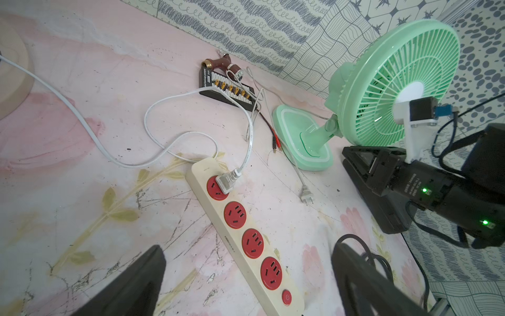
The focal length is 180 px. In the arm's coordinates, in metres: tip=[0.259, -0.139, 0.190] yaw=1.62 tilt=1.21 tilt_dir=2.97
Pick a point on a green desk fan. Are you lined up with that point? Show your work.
Green desk fan: pixel (404, 69)
Where the gripper would land if it went straight down: (176, 282)
Gap right in the picture ≈ 0.221 m
Gap up in the picture ≈ 0.244 m
Picture right, in the arm's axes = (cos(yaw), sin(yaw)) = (cos(1.62), sin(1.62)) = (-0.049, 0.999)
Picture up, in the arm's axes = (-sin(yaw), cos(yaw)) = (-0.999, -0.049)
Move = gap right × picture right + gap up × picture up = 0.221 × (-0.049, 0.999) + 0.244 × (-0.999, -0.049) = (-0.255, 0.209) m
Target = tip + move = (0.259, -0.139) + (-0.255, 0.209) = (0.004, 0.070) m
Length of the move = √((-0.255)² + 0.209²) = 0.330 m
Lined up (within 0.02 m)? 0.330 ≥ 0.02, so no
